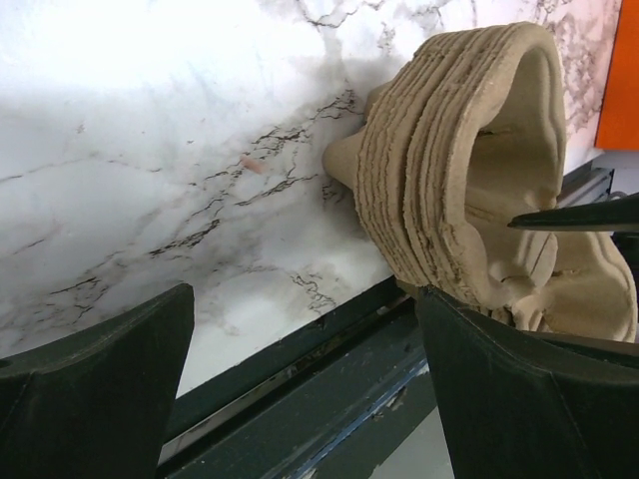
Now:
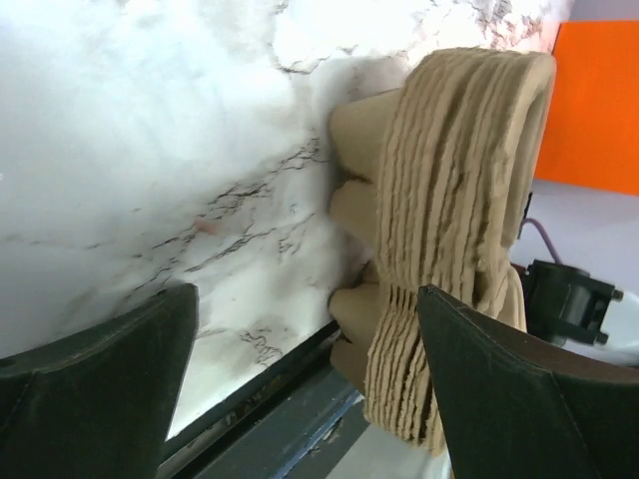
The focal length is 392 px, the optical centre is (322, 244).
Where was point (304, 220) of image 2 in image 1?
hidden
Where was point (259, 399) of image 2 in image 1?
[318, 356]
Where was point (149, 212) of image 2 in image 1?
[200, 145]
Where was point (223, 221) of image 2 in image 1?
[266, 161]
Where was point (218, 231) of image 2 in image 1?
[262, 170]
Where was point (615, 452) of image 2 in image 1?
on the gripper
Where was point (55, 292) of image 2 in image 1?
[128, 207]
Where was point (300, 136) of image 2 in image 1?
[333, 86]
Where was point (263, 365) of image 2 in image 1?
[316, 312]
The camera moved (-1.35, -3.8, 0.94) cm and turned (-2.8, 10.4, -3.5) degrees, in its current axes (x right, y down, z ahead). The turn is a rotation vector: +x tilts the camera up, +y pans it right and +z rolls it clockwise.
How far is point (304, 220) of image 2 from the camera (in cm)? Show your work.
Same point in image 1: hidden, so can't triangulate
Estimated depth ≈ 19.6 cm
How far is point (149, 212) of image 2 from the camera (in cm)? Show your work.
Same point in image 1: (200, 145)
Lens distortion: small
Corrected for the turn = (200, 145) rotated by (2.8, -10.4, 3.5) degrees = (122, 105)
Shift in y = 105 − 212 = -107 px
Pixels from centre = 105 − 244 = -139 px
Depth = (focal length × move down − pixels from centre × move ahead) ÷ shift = (392 × (-3.8) − (-139) × 0.94) ÷ (-107) = (-1489.6 − (-130.66)) ÷ (-107) = -1358.94 ÷ (-107) = 12.7 cm
